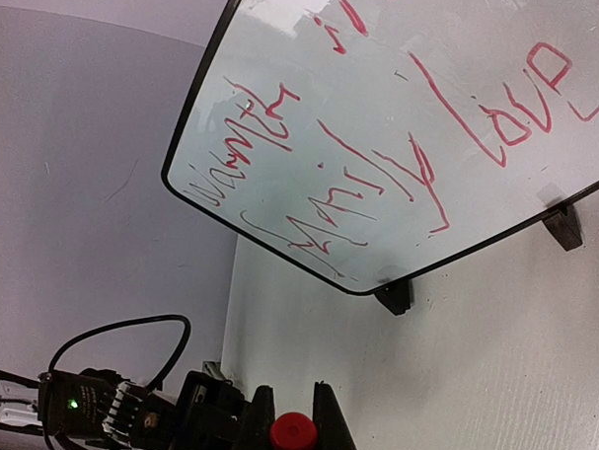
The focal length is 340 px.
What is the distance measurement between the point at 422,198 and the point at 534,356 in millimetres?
129

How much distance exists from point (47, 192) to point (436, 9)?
760mm

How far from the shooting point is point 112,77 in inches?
25.83

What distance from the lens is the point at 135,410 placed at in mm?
145

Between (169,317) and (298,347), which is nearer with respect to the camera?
(298,347)

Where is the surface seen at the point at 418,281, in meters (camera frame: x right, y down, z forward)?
(0.103, 0.049, 0.279)

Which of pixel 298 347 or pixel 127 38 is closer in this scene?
pixel 298 347

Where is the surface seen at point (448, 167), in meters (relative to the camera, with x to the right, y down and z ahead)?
(0.080, -0.031, 0.169)

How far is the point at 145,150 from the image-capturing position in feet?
2.27

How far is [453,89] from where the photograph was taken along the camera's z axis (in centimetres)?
13.4

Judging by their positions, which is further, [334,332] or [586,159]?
[334,332]

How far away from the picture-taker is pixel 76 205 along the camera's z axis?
24.24 inches

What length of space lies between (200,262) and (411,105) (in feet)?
2.20

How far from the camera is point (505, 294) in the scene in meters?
0.20

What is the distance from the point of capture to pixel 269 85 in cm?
16.2

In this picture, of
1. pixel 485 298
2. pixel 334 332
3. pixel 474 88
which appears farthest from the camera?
pixel 334 332

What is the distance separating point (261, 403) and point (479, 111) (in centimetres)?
14.9

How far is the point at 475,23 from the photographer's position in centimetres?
10.6

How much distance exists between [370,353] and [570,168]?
246 mm

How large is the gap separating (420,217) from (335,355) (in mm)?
221

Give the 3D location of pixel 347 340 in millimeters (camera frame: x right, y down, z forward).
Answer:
(52, 124, 348)

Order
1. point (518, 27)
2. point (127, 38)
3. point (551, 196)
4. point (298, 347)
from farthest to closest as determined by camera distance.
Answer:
point (127, 38)
point (298, 347)
point (551, 196)
point (518, 27)

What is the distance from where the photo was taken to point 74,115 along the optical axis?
0.61 meters
